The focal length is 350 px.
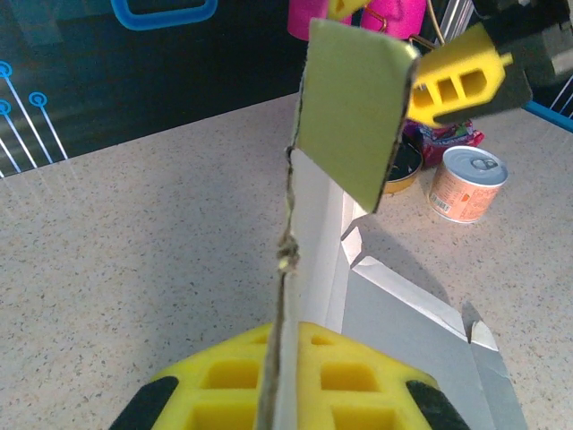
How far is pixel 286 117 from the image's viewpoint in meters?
0.570

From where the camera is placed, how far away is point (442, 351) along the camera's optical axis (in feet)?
1.015

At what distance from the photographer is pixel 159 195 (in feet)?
1.407

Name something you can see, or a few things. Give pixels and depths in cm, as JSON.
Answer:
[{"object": "peach can", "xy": [466, 183], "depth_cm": 39.1}]

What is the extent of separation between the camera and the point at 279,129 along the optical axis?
54.6 cm

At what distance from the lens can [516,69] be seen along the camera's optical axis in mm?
127

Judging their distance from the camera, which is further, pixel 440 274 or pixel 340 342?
pixel 440 274

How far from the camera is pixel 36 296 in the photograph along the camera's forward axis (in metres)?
0.326

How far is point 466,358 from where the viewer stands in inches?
12.16

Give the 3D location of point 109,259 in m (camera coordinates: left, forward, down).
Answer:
(0.184, 0.360, 0.047)

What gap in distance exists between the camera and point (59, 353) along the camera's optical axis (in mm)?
292

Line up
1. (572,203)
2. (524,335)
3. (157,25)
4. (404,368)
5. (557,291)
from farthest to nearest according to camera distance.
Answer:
(572,203) > (157,25) > (557,291) > (524,335) > (404,368)

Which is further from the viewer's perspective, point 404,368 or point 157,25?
point 157,25

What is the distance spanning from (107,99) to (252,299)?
1.071 feet

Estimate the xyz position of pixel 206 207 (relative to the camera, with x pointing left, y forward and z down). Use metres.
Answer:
(0.096, 0.419, -0.009)

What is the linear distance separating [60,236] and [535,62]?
1.399 feet

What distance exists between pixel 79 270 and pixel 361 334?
0.922 ft

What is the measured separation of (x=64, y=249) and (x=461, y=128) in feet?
1.775
